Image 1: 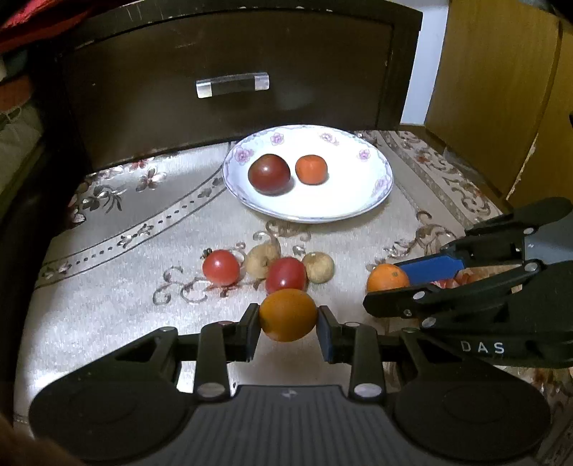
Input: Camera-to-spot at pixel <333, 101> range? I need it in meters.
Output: 0.343 m
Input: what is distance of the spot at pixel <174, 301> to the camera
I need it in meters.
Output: 0.200 m
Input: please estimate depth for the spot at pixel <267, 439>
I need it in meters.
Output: 0.044 m
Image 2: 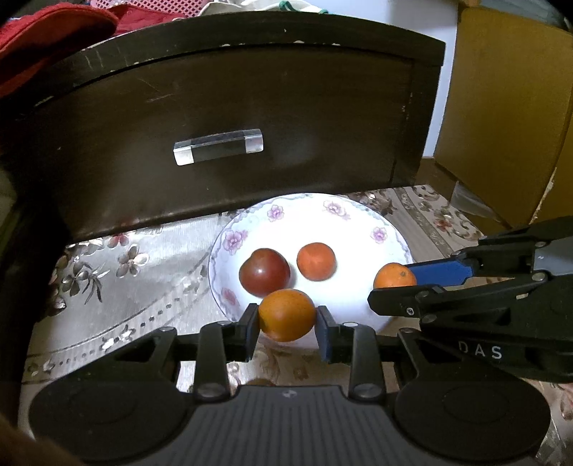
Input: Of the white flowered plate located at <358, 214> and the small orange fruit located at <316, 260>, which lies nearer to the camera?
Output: the small orange fruit
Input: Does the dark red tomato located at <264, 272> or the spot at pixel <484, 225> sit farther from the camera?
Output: the spot at pixel <484, 225>
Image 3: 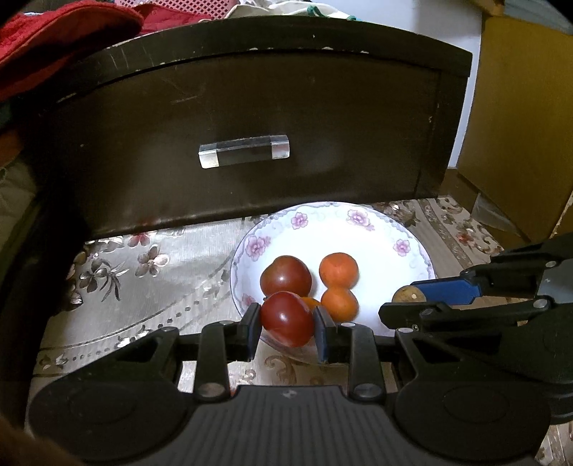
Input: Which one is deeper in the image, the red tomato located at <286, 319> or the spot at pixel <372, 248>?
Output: the spot at pixel <372, 248>
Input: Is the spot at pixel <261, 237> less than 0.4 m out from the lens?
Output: yes
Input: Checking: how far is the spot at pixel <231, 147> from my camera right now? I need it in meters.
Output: 0.243 m
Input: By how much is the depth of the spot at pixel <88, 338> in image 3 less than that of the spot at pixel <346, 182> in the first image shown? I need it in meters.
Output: 0.094 m
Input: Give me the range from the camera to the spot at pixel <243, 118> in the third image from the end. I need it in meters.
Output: 0.332 m
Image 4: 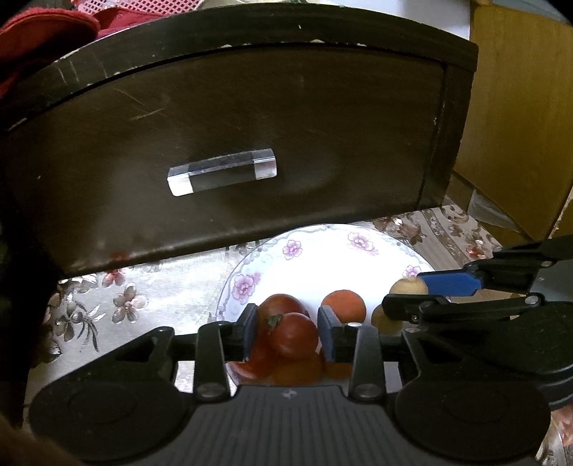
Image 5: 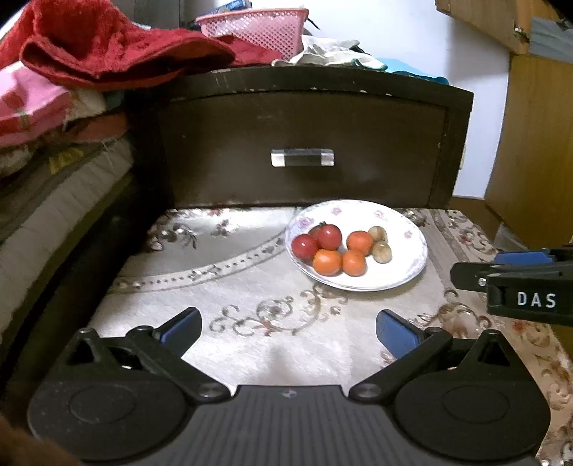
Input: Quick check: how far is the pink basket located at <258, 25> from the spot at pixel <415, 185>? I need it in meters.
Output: 0.464 m
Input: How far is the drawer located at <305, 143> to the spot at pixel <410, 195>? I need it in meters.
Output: 0.201 m
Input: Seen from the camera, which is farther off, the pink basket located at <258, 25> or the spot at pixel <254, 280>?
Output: the pink basket located at <258, 25>
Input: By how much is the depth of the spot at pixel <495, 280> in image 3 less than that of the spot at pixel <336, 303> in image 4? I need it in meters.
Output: 0.069 m
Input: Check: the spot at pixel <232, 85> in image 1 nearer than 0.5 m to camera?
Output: yes
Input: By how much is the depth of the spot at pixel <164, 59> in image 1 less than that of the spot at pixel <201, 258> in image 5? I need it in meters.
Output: 0.118 m
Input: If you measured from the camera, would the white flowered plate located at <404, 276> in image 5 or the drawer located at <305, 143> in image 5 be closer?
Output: the white flowered plate
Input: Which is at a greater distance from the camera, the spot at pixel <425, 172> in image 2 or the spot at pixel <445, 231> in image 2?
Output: the spot at pixel <425, 172> in image 2
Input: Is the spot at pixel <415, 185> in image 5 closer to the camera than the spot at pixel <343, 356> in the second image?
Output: no
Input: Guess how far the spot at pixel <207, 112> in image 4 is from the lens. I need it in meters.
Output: 0.183 m
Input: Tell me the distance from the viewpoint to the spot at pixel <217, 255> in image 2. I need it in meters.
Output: 0.237 m
